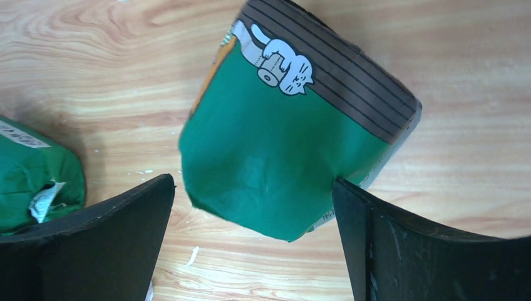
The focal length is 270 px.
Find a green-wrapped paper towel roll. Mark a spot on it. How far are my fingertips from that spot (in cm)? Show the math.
Where the fingertips would meet: pixel (252, 181), depth ≈ 14.9 cm
Green-wrapped paper towel roll: pixel (305, 116), depth ≈ 13.4 cm
Forward = object depth - fingertip depth = 13.4 - 14.9 = -1.5 cm
Right of the fingertips ≈ 2.7 cm
Down from the fingertips ≈ -3.4 cm
Distance = √(forward² + right² + down²) = √((-1.5)² + 2.7² + (-3.4)²) = 4.6 cm
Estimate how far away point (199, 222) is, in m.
0.286
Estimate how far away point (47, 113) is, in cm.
30.9
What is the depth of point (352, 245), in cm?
11.5
